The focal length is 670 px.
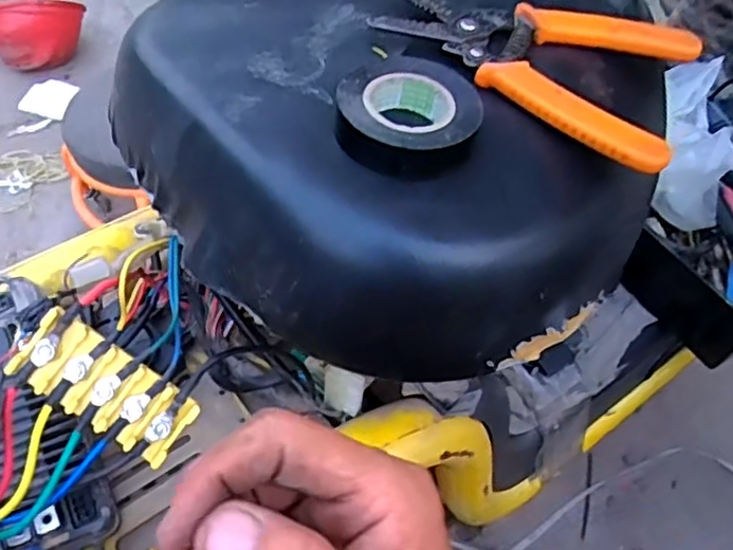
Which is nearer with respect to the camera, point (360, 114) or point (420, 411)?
point (360, 114)

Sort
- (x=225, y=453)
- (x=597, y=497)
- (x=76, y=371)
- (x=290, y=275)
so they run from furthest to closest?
(x=597, y=497), (x=76, y=371), (x=290, y=275), (x=225, y=453)

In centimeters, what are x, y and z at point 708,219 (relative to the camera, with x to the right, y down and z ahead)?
(30.4, -5.0, 61.9)

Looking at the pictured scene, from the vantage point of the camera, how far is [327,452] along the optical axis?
8.12 inches

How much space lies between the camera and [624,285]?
674mm

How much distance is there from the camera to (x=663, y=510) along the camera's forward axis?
0.91 meters

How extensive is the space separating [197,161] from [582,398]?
0.45 m

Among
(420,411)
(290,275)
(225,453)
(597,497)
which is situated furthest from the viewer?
(597,497)

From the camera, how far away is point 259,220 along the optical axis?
27.7 centimetres

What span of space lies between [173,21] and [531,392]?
42.8cm

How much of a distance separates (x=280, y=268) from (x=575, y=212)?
0.442 ft

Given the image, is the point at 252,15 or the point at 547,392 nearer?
the point at 252,15

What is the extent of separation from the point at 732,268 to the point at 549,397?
21.5 cm

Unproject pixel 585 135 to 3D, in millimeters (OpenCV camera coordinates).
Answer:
(94, -60, 296)

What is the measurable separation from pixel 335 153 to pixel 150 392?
142 millimetres

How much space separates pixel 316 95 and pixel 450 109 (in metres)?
0.06

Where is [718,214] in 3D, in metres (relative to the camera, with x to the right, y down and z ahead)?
(0.312, -0.054, 0.617)

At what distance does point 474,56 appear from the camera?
31.9cm

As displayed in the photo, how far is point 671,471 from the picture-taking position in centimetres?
93.6

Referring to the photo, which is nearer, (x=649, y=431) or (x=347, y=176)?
(x=347, y=176)

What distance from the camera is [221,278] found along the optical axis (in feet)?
0.98

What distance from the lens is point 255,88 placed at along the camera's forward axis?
31.2cm

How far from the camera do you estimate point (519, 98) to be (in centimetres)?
30.8
